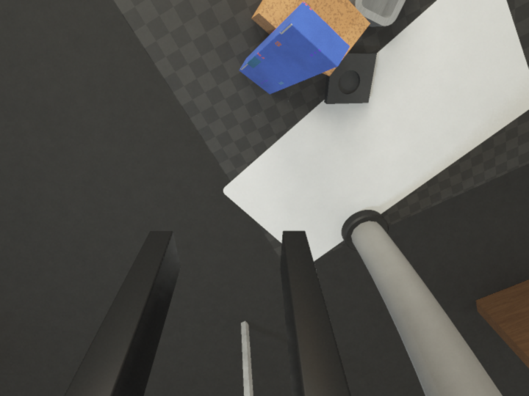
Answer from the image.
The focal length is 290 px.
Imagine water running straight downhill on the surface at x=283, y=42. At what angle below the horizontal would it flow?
69°
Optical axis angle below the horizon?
60°
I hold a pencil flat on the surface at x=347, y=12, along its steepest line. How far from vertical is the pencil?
90°
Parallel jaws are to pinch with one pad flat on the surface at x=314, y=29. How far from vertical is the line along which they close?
21°
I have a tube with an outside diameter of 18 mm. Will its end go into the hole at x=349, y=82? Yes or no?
Yes
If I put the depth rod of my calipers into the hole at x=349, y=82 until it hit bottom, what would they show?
7 mm
